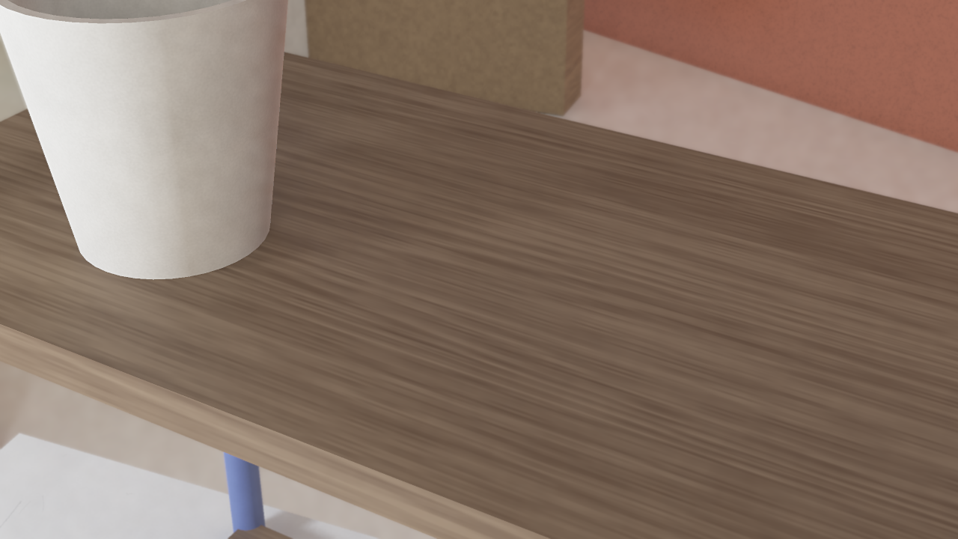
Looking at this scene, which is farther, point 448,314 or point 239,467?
point 239,467

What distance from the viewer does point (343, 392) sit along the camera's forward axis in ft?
1.131

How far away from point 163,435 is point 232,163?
151.0 cm

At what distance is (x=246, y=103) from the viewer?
0.371 meters

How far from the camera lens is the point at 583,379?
1.145 ft

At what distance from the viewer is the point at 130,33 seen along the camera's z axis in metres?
0.341

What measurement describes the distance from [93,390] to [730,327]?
0.553ft

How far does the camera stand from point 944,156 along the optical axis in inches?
99.36

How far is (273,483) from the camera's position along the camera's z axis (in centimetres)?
174.1

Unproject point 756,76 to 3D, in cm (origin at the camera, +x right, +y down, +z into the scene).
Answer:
(55.6, -38.6, 278.4)

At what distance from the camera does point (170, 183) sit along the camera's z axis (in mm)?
371

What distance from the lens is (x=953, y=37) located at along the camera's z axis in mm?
2456

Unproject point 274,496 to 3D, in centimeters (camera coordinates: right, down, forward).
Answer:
(-25.4, 28.1, 172.1)

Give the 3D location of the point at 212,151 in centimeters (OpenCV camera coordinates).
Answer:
(-7.1, -3.1, 37.1)

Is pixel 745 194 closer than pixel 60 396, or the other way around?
pixel 745 194

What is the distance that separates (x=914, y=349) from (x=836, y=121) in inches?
93.69

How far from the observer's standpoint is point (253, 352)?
0.360 m

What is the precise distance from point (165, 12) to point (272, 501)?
135.7 centimetres

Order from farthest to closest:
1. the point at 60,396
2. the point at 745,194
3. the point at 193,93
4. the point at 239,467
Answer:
the point at 60,396
the point at 239,467
the point at 745,194
the point at 193,93

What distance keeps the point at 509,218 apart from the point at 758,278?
0.255ft

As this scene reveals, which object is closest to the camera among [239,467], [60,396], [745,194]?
[745,194]
